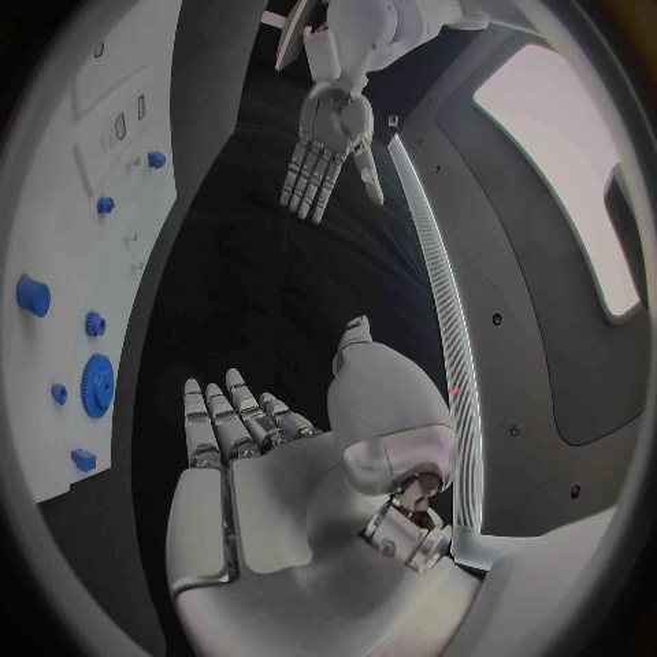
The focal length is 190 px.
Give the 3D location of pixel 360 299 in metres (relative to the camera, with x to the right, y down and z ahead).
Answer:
(0.195, -0.125, 0.978)

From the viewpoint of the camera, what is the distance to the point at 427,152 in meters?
1.68

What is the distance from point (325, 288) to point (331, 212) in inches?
18.69

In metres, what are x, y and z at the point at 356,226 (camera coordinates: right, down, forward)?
(0.217, -0.550, 1.165)

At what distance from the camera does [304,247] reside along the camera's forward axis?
877 millimetres

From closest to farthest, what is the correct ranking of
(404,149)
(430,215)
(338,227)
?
(338,227)
(430,215)
(404,149)

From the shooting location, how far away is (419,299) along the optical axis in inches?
52.47

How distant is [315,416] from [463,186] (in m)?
2.00

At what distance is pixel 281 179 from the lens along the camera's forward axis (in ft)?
3.04

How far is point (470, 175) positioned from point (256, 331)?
81.12 inches

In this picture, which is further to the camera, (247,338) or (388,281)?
(388,281)

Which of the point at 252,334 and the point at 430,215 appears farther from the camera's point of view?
the point at 430,215

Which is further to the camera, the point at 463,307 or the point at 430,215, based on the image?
the point at 430,215

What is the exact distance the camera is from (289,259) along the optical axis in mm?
809

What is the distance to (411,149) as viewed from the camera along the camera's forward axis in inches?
76.70

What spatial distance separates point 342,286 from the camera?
0.93m

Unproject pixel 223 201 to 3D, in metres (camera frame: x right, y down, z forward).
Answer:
(-0.463, -0.466, 0.701)

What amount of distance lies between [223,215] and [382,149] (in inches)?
108.76

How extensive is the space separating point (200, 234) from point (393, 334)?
105.9 cm

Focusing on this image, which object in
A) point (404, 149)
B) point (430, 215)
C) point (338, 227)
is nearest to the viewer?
point (338, 227)

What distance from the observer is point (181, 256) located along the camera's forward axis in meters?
0.56

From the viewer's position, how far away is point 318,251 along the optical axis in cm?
91.6
